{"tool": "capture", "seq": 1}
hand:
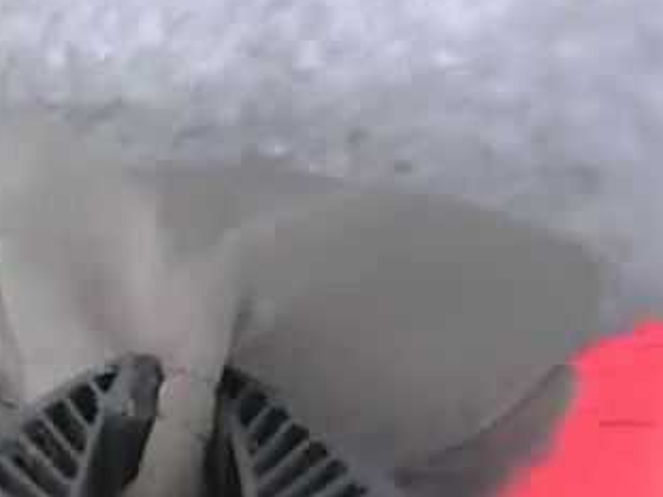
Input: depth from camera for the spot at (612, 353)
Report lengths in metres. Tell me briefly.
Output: It's about 0.291 m away.
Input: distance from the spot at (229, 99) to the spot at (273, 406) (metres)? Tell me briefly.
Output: Around 0.230 m, point to point.
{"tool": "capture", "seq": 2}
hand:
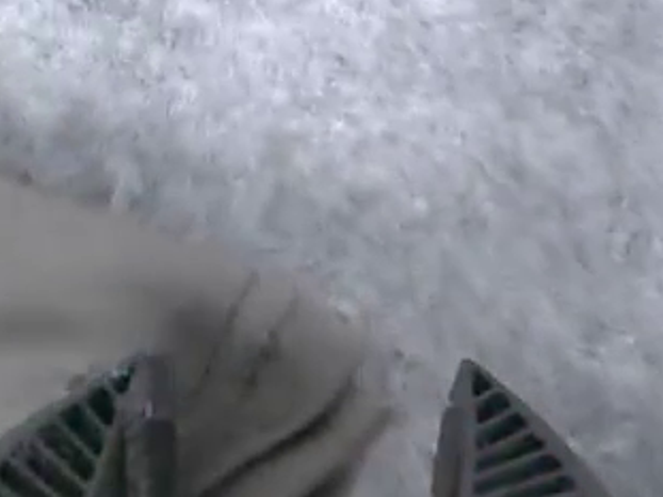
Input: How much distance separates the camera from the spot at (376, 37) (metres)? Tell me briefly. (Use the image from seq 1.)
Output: I'd say 0.322 m.
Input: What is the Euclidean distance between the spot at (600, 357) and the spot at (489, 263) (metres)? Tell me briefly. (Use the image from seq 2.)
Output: Looks like 0.029 m.
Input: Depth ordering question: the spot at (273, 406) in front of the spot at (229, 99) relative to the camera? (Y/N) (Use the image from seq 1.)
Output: Y
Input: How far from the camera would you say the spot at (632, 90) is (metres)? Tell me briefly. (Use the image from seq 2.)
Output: 0.191 m from the camera.
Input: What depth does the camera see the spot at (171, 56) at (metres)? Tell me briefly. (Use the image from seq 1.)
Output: The spot at (171, 56) sits about 0.306 m away.
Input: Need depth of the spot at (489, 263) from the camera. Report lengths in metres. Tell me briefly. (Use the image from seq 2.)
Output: Looks like 0.184 m.
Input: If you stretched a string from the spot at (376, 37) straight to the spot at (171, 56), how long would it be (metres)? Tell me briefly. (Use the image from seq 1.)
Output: The distance is about 0.069 m.
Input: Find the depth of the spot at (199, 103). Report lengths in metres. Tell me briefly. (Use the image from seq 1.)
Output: 0.307 m, roughly.
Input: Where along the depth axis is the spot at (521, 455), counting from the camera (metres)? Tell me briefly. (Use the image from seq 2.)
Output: Its depth is about 0.113 m.
